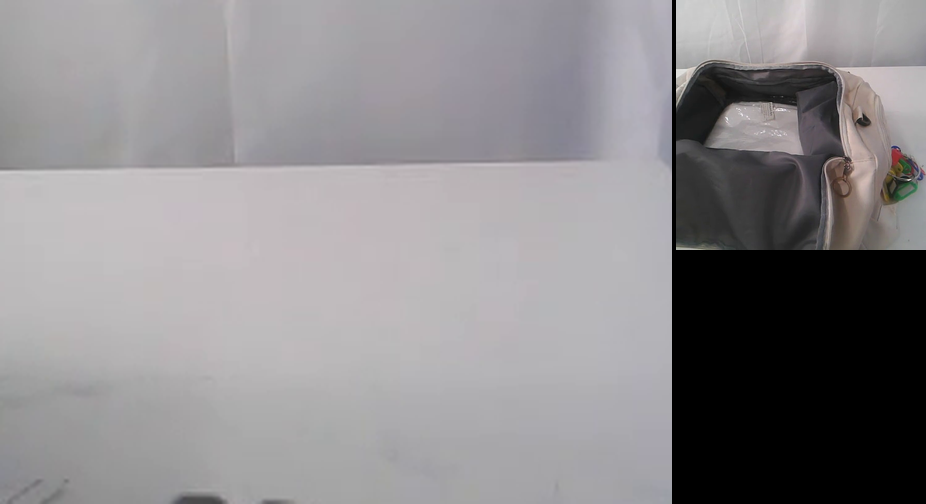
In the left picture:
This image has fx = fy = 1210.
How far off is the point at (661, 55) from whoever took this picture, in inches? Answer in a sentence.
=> The camera is separated from the point at (661, 55) by 31.8 in.
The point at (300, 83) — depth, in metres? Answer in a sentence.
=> From where the picture was taken, the point at (300, 83) is about 0.810 m away.
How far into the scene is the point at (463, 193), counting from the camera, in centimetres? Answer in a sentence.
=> The range from the camera to the point at (463, 193) is 72.0 cm.
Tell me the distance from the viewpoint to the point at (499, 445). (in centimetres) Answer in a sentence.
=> From the lens, the point at (499, 445) is about 48.2 cm away.
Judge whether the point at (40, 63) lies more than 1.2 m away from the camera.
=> no
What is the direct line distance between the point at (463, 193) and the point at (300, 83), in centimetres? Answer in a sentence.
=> Taking depth into account, the point at (463, 193) and the point at (300, 83) are 15.5 cm apart.
